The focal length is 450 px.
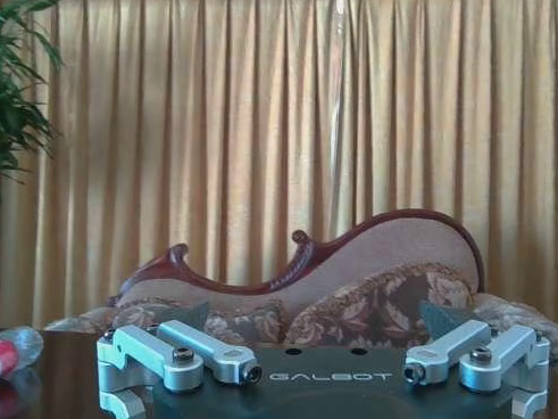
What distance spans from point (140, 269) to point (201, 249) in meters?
0.566

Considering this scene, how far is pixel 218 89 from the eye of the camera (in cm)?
262.7

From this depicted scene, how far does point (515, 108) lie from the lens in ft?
8.048

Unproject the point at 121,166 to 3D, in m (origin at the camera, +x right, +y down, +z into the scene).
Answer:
(-0.944, -0.256, 2.692)

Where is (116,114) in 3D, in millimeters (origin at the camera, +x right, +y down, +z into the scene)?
(-975, -572, 2696)

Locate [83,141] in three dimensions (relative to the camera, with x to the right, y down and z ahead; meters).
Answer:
(-1.178, -0.409, 2.712)

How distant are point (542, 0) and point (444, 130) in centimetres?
91.9

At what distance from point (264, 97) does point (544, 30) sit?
1640 millimetres

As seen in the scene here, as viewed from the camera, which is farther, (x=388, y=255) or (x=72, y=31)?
(x=72, y=31)

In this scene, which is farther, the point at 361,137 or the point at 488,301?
the point at 361,137

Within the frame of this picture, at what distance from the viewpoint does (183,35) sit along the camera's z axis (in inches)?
104.60

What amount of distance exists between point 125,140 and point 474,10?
7.134 ft

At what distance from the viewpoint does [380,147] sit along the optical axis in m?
2.542

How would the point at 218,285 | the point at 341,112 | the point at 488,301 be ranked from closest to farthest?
1. the point at 488,301
2. the point at 218,285
3. the point at 341,112

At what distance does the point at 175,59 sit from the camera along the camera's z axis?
2.661 m

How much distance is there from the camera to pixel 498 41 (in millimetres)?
2472

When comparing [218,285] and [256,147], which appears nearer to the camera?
[218,285]

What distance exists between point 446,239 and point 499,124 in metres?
0.975

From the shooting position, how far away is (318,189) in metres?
2.539

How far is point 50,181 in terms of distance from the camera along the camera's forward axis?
2723 mm

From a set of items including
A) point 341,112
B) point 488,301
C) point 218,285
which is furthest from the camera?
point 341,112

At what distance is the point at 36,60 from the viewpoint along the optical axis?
2.744 m

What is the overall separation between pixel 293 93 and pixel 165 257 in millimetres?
1187
